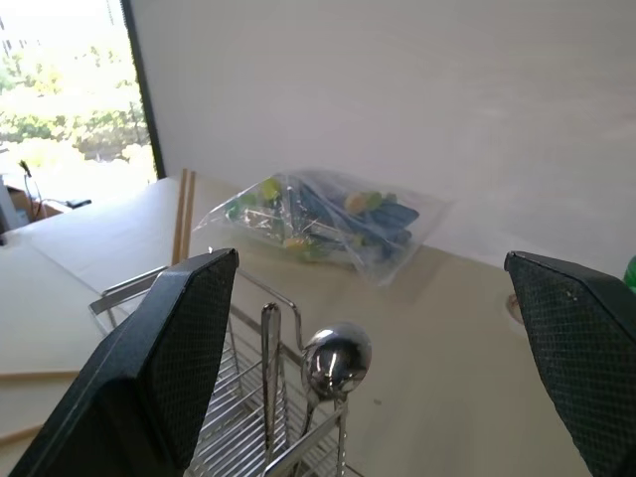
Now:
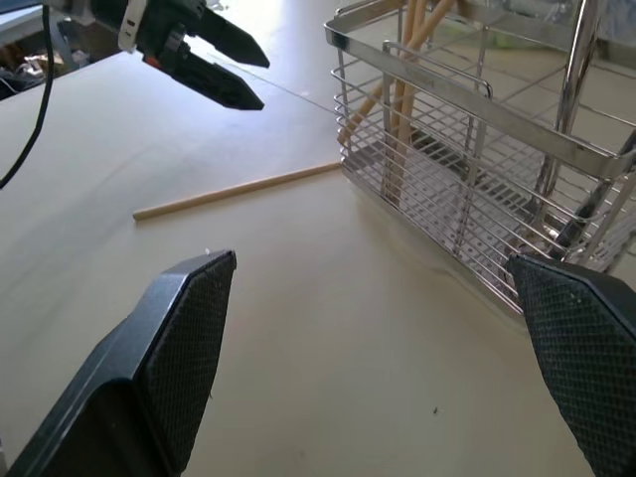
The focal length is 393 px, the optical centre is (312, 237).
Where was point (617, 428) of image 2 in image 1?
on the gripper
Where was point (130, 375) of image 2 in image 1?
on the gripper
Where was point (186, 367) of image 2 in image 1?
on the gripper
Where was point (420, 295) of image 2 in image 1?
out of view
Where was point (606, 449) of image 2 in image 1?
on the gripper
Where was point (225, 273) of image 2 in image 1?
on the gripper
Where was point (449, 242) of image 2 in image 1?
out of view
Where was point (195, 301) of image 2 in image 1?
on the gripper
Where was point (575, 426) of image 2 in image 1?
on the gripper
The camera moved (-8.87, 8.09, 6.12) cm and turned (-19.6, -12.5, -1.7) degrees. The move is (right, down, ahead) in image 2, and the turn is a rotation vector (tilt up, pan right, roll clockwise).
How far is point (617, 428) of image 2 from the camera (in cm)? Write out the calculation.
Same point in image 1: it moves with the camera, so can't triangulate
Estimated depth ≈ 6.3 cm
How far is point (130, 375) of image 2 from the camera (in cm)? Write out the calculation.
Same point in image 1: it moves with the camera, so can't triangulate
Estimated depth ≈ 5.7 cm
